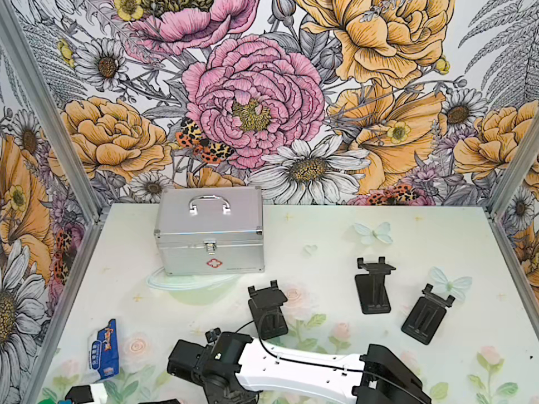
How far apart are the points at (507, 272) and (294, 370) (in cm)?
79.3
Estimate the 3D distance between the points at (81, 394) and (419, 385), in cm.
47.7
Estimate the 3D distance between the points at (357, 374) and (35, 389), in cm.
78.0
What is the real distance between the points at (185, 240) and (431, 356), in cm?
61.8
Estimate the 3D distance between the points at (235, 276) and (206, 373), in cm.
46.6
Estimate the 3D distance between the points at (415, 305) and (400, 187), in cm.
37.9
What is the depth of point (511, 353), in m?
0.95
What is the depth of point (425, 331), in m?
0.96
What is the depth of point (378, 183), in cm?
122.0
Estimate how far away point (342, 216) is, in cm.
123.3
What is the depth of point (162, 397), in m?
0.89
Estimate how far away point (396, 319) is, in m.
1.01
